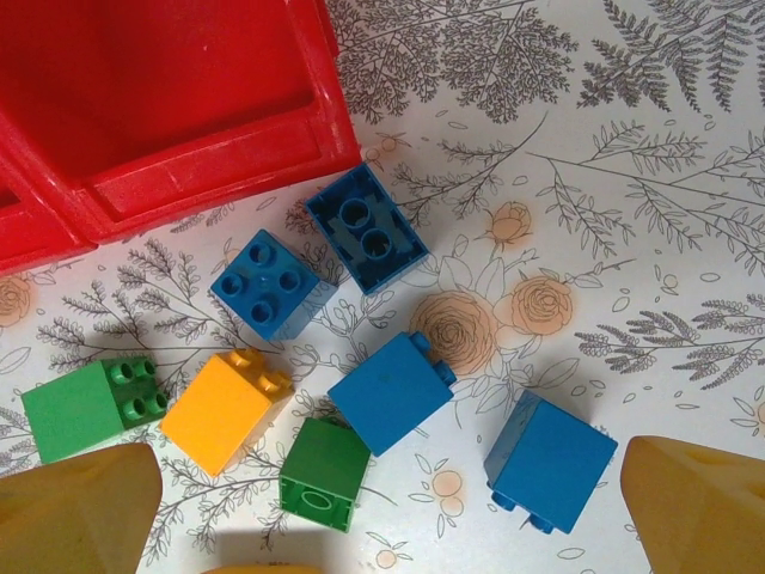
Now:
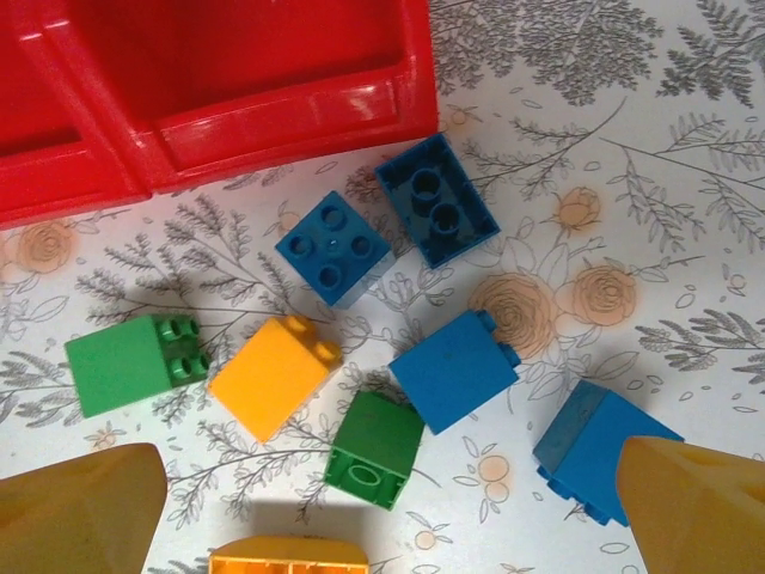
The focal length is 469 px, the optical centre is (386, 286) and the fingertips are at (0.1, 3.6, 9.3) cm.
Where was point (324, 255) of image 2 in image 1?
[256, 292]
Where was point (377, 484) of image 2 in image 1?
[330, 508]
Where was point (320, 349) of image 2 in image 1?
[264, 382]
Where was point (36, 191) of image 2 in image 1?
out of view
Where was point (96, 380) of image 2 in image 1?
[53, 427]
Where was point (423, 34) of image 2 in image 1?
[330, 74]
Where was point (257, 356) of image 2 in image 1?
[203, 393]
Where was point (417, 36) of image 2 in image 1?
[323, 78]
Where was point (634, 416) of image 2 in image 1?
[569, 424]
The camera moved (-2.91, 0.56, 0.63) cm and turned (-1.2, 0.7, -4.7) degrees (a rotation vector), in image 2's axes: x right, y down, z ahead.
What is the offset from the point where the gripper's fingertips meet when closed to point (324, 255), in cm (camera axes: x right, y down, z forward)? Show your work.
In image 1: (256, 292)
Lens distortion: small
Without the rotation = (256, 292) rotated by (1.2, -0.7, 4.7) degrees = (250, 271)
Parallax in x = 250 - 324 = -74 px
Pixels from centre = 250 - 386 = -136 px
Depth = (focal length * move right - pixels from centre * move ahead) / parallax = (469 * (-2.91) - (-136) * 0.63) / (-74) = (-1364.79 - (-85.68)) / (-74) = -1279.11 / (-74) = 17.3 cm
Right of the camera = (x - centre x) * depth / focal length = (324 - 386) * 17.3 / 469 = -2.3 cm
Down from the camera = (y - centre y) * depth / focal length = (255 - 286) * 17.3 / 469 = -1.1 cm
Offset = (right, down, depth) - fingertips = (-2.3, -1.1, 17.3) - (0.1, 3.6, 9.3) = (-2.4, -4.7, 8.0) cm
Is that point where the fingertips would close? no
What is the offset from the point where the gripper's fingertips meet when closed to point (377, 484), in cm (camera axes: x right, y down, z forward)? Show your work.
In image 1: (330, 508)
Lens distortion: small
Without the rotation = (330, 508) rotated by (1.2, -0.7, 4.7) degrees = (307, 491)
Parallax in x = 307 - 377 = -70 px
Pixels from centre = 307 - 386 = -79 px
Depth = (focal length * move right - pixels from centre * move ahead) / parallax = (469 * (-2.91) - (-79) * 0.63) / (-70) = (-1364.79 - (-49.77)) / (-70) = -1315.02 / (-70) = 18.8 cm
Right of the camera = (x - centre x) * depth / focal length = (377 - 386) * 18.8 / 469 = -0.4 cm
Down from the camera = (y - centre y) * depth / focal length = (484 - 286) * 18.8 / 469 = 7.9 cm
Offset = (right, down, depth) - fingertips = (-0.4, 7.9, 18.8) - (0.1, 3.6, 9.3) = (-0.5, 4.3, 9.5) cm
Is that point where the fingertips would close? no
